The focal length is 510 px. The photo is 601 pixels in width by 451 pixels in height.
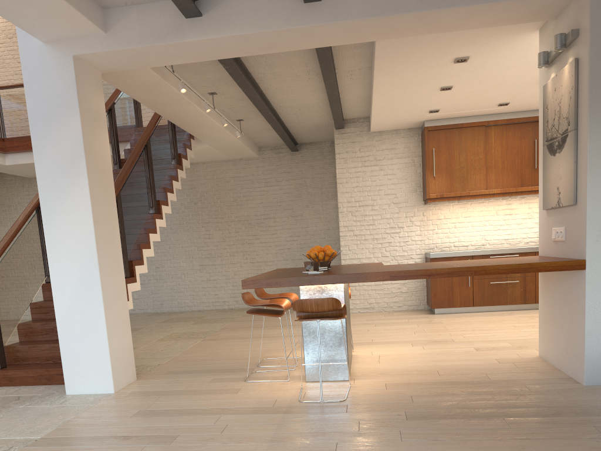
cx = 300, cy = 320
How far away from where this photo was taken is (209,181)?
32.4 ft

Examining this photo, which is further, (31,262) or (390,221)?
(390,221)

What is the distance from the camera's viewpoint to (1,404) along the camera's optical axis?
428 cm

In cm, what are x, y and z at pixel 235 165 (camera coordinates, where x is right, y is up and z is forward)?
(-125, 296, 977)

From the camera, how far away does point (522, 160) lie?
7.34 metres

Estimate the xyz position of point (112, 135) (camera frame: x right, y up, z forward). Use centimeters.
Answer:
(-275, 272, 749)

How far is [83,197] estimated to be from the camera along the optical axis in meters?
4.17

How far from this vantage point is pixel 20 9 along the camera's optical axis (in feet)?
11.4

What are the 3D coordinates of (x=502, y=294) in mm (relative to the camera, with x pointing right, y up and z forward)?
(2945, 385, 7453)

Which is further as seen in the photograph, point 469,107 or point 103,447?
point 469,107

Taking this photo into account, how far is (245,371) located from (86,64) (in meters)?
2.95

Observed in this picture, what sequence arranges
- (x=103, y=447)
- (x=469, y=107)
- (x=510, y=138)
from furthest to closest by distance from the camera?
1. (x=510, y=138)
2. (x=469, y=107)
3. (x=103, y=447)

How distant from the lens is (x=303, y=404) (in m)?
3.75

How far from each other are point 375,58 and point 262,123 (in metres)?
3.43

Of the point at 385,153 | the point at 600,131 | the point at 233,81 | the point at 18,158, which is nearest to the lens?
the point at 600,131

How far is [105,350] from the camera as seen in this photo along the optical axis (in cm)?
436

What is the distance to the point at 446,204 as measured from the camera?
7.93m

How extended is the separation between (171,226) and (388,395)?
24.5ft

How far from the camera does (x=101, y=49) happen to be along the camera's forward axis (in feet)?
13.1

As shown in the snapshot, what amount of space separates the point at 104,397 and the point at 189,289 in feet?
20.1

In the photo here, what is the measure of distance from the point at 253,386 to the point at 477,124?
5.33 meters

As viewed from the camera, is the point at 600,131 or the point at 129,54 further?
the point at 129,54

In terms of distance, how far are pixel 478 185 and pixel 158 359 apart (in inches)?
201
